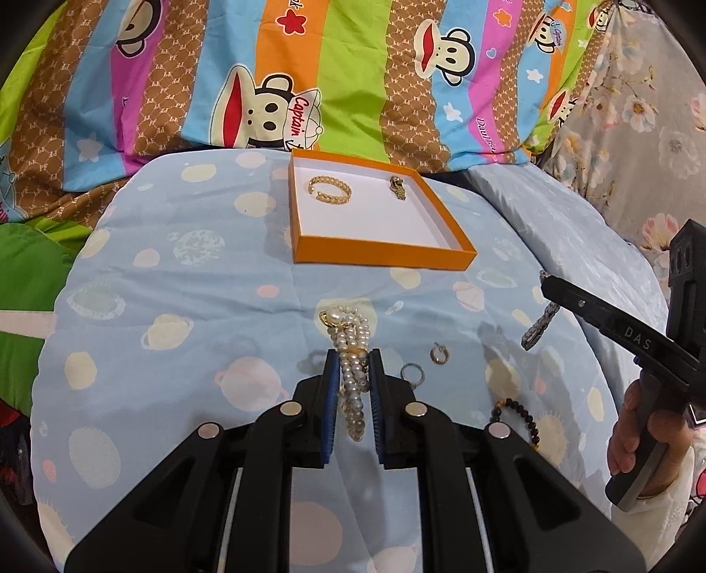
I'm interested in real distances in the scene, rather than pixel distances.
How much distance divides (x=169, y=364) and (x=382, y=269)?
21.7 centimetres

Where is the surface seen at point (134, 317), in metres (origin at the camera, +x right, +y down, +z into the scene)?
(-0.177, 0.025, 0.167)

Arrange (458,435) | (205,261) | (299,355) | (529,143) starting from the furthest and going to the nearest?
1. (529,143)
2. (205,261)
3. (299,355)
4. (458,435)

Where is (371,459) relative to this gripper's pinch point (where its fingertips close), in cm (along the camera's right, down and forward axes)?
(1.3, 8.4, 2.7)

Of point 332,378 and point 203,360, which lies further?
point 203,360

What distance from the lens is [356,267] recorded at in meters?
0.27

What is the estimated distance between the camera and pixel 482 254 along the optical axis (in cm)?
36.1

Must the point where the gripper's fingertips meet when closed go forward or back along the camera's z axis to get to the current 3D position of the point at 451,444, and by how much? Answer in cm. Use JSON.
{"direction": "back", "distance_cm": 7.3}

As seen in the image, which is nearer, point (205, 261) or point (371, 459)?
point (371, 459)

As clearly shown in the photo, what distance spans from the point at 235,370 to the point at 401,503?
0.15 m

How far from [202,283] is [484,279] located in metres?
0.32

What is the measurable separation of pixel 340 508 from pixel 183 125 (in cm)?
56.8

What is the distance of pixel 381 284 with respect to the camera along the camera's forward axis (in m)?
0.26

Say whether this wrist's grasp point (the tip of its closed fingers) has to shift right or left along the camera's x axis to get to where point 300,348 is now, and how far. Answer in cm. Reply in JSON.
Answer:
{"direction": "left", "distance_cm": 3.9}

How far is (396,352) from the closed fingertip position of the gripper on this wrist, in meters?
0.10

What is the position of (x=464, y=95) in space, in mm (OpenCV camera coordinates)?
(307, -522, 560)

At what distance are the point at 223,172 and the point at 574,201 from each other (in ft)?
3.73

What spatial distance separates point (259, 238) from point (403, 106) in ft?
1.52

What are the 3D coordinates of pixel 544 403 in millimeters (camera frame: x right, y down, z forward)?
(207, 126, 218)

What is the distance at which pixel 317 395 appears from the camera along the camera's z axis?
83 millimetres

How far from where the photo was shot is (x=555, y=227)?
48.4 cm

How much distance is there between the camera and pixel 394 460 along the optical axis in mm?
62

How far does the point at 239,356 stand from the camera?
0.18 m

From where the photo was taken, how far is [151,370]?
14.9 centimetres

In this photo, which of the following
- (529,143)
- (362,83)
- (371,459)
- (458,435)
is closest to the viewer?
(458,435)

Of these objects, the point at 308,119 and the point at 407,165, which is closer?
the point at 308,119

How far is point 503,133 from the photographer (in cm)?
64.1
